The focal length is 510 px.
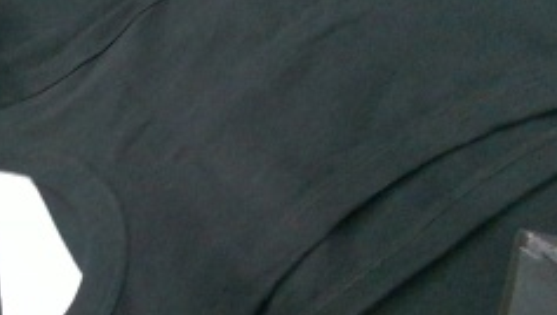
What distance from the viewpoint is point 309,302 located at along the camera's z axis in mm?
162

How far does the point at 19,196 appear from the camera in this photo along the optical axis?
21.6cm

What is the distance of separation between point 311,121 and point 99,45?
0.121 m

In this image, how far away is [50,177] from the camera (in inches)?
8.19

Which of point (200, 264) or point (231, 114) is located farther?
point (231, 114)

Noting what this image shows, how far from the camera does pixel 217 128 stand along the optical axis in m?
0.212

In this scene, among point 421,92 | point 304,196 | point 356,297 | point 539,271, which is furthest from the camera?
point 421,92

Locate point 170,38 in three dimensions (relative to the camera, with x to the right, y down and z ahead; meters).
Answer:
(-0.053, -0.057, 0.248)

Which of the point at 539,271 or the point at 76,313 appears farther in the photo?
the point at 76,313

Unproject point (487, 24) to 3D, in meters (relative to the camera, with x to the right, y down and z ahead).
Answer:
(0.081, -0.052, 0.223)

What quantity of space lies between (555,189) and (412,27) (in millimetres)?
88

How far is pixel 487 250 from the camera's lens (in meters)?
0.168

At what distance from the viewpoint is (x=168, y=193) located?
19.5 centimetres

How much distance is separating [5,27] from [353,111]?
210 millimetres

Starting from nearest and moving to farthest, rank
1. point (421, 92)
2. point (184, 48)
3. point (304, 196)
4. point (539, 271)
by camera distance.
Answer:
point (539, 271), point (304, 196), point (421, 92), point (184, 48)

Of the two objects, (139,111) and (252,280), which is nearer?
(252,280)

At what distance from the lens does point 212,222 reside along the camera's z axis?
184 millimetres

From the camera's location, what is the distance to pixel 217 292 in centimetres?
16.8

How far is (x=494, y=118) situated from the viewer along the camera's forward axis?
0.196m

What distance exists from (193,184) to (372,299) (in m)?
0.079

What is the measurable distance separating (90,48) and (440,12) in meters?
0.163

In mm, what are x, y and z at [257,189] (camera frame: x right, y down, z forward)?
(-8, 12, 190)

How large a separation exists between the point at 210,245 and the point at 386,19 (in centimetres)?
12.5
